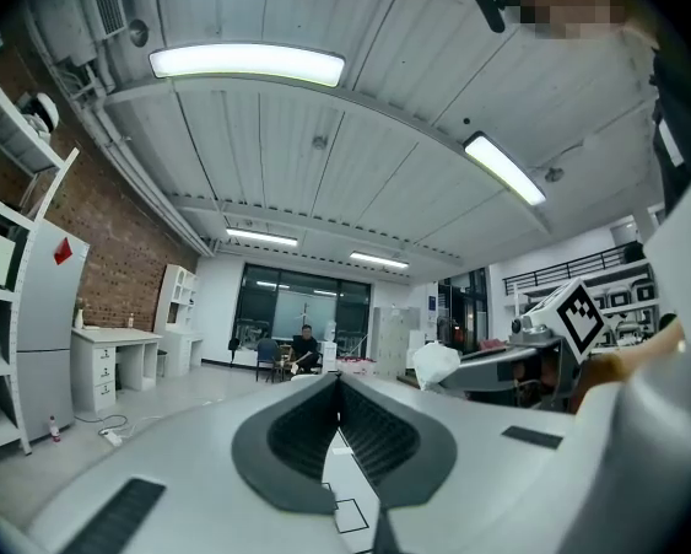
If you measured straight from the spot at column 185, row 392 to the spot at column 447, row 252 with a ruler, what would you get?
203.3in.

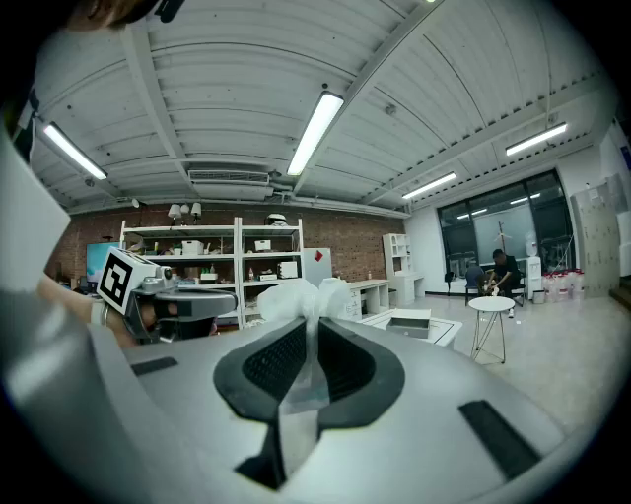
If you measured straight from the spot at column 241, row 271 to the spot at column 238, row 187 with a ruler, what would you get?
53.1in.

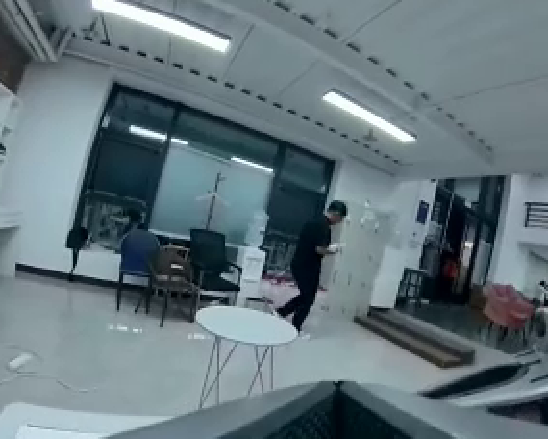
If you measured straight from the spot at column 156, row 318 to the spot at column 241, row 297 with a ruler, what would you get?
45.6in.

